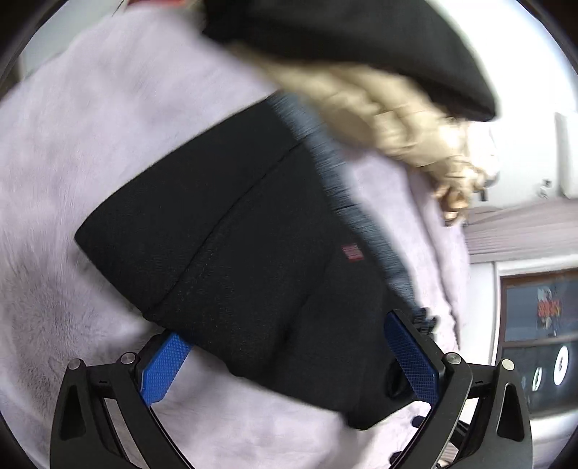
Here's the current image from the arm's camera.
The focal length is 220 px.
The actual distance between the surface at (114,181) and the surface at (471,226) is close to 269.1 centimetres.
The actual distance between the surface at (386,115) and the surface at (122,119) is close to 20.6 centimetres.
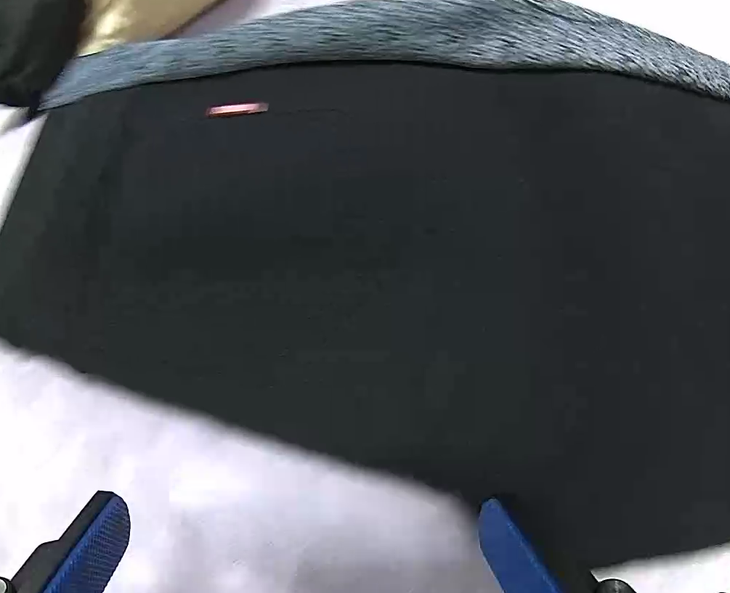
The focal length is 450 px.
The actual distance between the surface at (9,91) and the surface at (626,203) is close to 36.7 centimetres.
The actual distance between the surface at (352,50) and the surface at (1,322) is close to 23.2 centimetres.
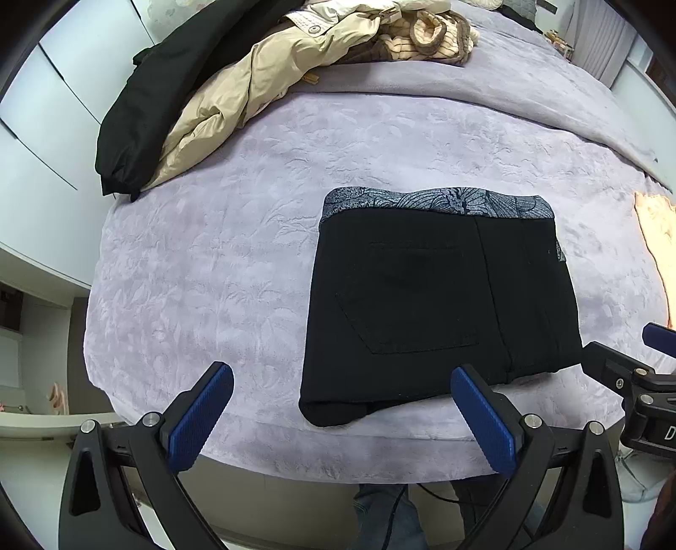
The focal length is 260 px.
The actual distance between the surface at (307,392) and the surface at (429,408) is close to 12.3 centimetres.
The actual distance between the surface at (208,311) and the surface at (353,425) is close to 20.5 centimetres.
